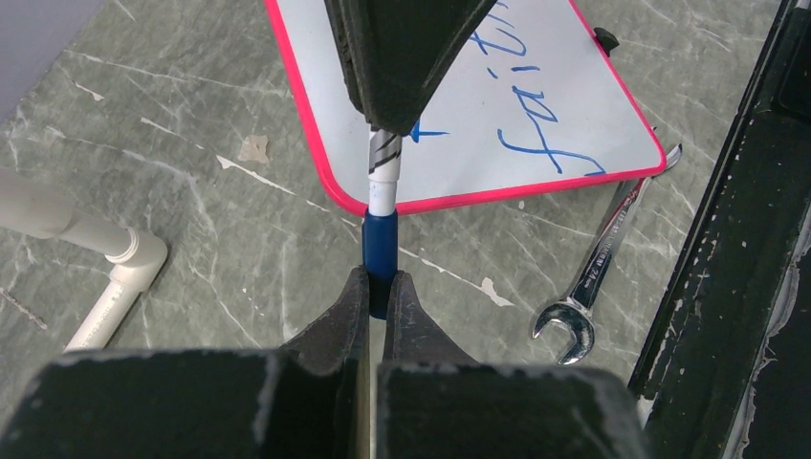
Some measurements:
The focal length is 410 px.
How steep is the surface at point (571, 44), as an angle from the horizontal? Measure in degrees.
~32 deg.
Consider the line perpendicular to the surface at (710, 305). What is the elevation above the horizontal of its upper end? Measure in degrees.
~87 deg.
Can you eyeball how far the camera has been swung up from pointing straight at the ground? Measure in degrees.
~19 deg.
